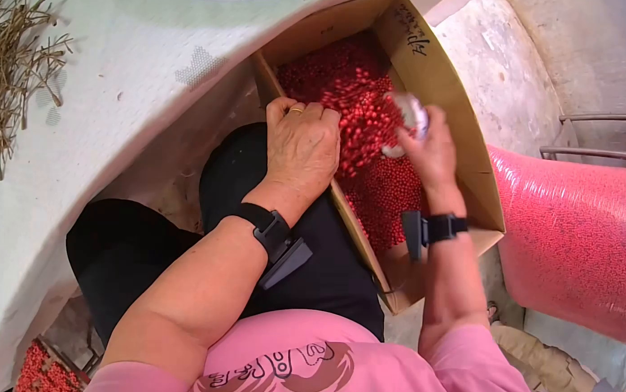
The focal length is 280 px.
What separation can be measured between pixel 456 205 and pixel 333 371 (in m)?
0.273

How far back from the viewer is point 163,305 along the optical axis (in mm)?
189

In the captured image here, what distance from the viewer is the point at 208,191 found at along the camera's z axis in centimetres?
35.9

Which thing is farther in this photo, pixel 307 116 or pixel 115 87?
pixel 307 116

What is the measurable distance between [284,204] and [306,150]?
0.206ft

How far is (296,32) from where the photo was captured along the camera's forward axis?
0.337 meters

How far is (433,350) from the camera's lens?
0.256m

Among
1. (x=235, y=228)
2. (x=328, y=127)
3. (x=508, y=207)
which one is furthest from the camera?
(x=508, y=207)

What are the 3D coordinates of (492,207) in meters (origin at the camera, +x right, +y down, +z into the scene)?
(0.313, 0.014, 0.403)

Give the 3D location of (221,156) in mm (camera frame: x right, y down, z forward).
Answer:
(-120, -53, 350)

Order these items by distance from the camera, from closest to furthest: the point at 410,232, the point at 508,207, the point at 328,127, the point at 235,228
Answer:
the point at 235,228 → the point at 328,127 → the point at 410,232 → the point at 508,207

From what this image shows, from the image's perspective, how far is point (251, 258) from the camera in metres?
0.246

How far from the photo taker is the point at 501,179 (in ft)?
2.935

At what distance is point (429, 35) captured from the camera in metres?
0.342

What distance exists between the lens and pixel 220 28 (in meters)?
0.175

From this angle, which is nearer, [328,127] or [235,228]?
[235,228]

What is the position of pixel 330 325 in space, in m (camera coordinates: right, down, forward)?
(0.022, 0.137, 0.273)

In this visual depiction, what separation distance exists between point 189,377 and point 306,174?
0.225 meters

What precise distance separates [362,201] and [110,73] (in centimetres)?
53.0

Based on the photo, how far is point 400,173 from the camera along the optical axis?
0.609m

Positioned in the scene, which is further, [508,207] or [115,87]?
[508,207]

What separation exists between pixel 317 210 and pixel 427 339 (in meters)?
0.226

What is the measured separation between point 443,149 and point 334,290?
0.826 feet
